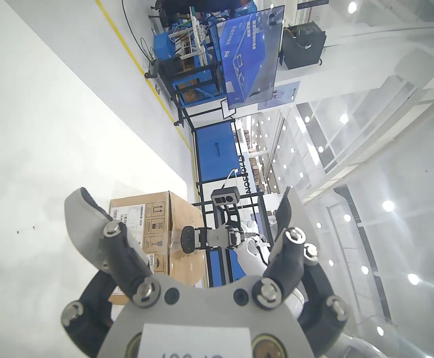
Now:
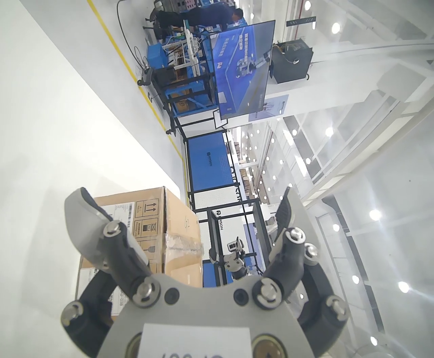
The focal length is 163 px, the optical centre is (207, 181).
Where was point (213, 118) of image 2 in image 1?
[221, 108]
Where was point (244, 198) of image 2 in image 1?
[252, 188]
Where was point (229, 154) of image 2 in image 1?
[237, 143]
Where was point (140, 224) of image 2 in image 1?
[149, 222]
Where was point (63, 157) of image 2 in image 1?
[85, 168]
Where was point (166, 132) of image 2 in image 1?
[174, 123]
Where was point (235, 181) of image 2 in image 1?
[243, 170]
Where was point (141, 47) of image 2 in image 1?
[148, 38]
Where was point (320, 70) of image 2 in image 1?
[334, 55]
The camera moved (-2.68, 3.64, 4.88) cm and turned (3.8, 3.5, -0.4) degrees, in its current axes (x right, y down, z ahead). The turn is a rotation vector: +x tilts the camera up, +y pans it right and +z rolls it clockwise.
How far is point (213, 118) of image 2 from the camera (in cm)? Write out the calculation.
Match in image 1: (221, 108)
Lens distortion: small
With the camera's turn undone = (221, 108) rotated by (-3.8, -3.5, 0.4) degrees = (211, 121)
Disparity in y = 121 − 118 = 3 px, too small to triangulate
Estimated depth ≈ 334.6 cm
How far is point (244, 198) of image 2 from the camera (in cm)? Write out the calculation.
Match in image 1: (252, 188)
Lens distortion: small
With the camera's turn undone = (252, 188) rotated by (-3.8, -3.5, 0.4) degrees = (242, 199)
Disparity in x = 242 − 244 = -2 px, too small to triangulate
Estimated depth ≈ 353.4 cm
